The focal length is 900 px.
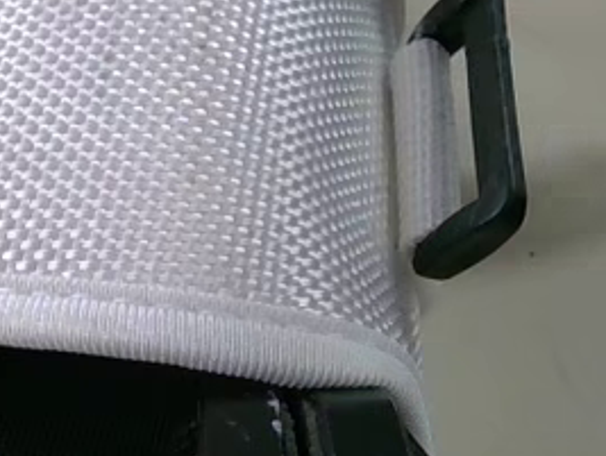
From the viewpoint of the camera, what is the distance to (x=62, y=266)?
0.257 feet

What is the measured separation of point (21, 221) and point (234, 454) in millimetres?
30

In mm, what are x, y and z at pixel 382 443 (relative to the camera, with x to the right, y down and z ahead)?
(6, 17, 69)

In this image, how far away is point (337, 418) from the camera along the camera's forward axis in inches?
2.80

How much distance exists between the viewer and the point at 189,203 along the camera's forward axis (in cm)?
8.3

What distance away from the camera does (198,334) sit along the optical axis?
3.05 inches

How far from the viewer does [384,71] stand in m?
0.113

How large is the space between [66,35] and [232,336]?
3.7 cm

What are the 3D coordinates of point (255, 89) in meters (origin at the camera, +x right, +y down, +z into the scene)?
(-0.005, -0.014, 0.093)

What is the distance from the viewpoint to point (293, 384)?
79 mm

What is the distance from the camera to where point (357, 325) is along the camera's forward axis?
3.39 inches

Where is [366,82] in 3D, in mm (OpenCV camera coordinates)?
(7, -17, 107)

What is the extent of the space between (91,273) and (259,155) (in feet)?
0.069

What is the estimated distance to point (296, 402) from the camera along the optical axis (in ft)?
0.239

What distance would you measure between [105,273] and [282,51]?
1.30 inches

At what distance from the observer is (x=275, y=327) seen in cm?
8.0

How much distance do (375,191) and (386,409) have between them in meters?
0.032

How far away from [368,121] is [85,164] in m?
0.035
